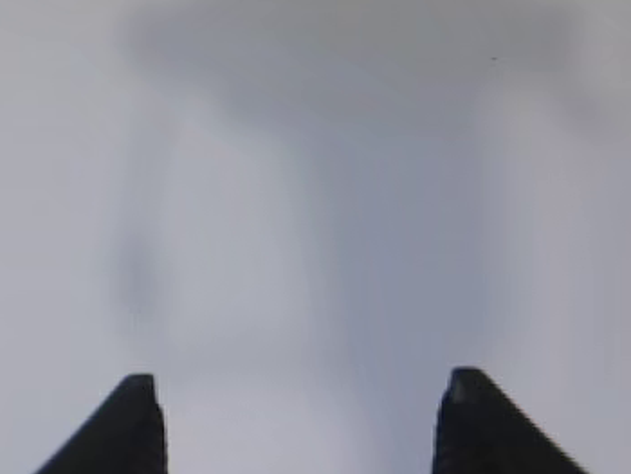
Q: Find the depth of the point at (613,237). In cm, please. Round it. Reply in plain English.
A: The distance between the lens and the point at (613,237) is 35 cm.
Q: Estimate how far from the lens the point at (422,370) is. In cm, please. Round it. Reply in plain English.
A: The point at (422,370) sits 35 cm from the camera.
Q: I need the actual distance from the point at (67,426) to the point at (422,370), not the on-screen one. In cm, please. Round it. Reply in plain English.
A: Between the point at (67,426) and the point at (422,370), the distance is 14 cm.
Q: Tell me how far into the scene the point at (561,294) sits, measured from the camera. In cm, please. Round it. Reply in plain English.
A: The depth of the point at (561,294) is 35 cm.
